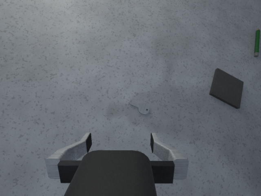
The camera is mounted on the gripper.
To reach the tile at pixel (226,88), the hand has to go right.
